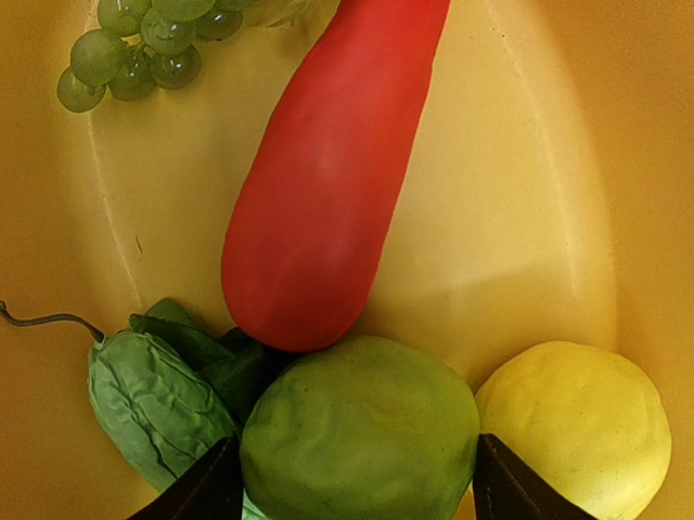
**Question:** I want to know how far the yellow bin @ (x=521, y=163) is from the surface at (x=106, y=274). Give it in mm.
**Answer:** Approx. 157 mm.

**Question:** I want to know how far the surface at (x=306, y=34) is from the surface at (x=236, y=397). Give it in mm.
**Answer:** Approx. 123 mm.

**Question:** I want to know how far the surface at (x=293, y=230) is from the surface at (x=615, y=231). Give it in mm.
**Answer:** Approx. 114 mm.

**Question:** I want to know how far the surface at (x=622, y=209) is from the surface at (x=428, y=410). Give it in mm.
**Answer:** Approx. 97 mm.

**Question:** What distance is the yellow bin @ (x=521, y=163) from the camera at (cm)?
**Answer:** Approx. 11.8 cm.

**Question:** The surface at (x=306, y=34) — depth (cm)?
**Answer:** Approx. 10.8 cm.

